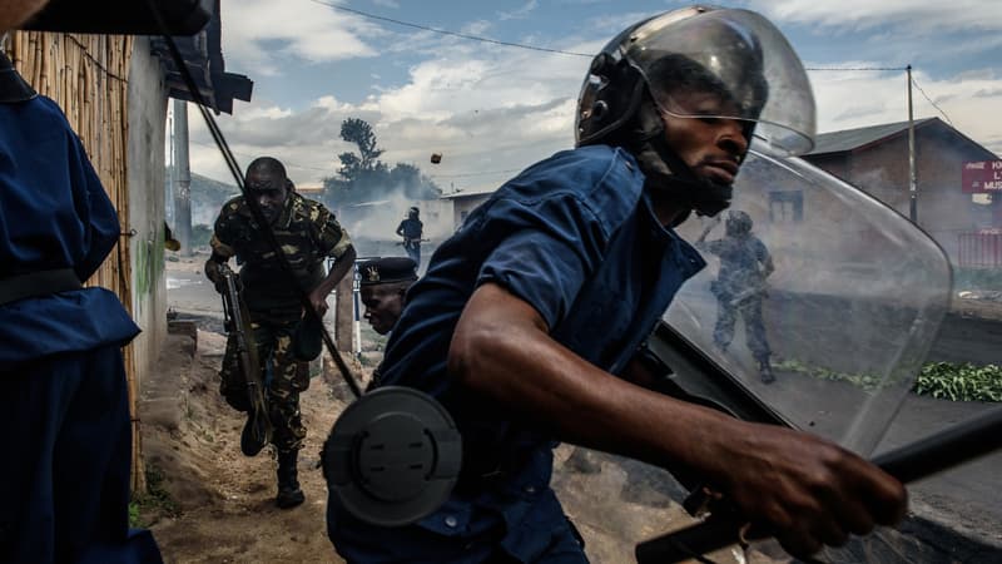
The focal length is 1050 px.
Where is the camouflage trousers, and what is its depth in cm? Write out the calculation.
Position in the image: (273, 380)
Opposite edges: (253, 321), (291, 450)
Size in the image = sqrt((291 - 253)**2 + (450 - 321)**2) = 134 px
Physical size ~ 63.1 cm
Depth = focal length * physical size / size in the image = 1050 * 63.1 / 134 = 494.4 cm
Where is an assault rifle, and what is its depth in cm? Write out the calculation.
Position in the image: (246, 355)
Opposite edges: (226, 265), (264, 444)
Size in the image = sqrt((264 - 226)**2 + (444 - 265)**2) = 183 px
Physical size ~ 84.4 cm
Depth = focal length * physical size / size in the image = 1050 * 84.4 / 183 = 484.3 cm
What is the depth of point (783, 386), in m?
2.661
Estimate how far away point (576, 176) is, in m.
2.363
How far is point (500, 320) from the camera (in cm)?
220.1
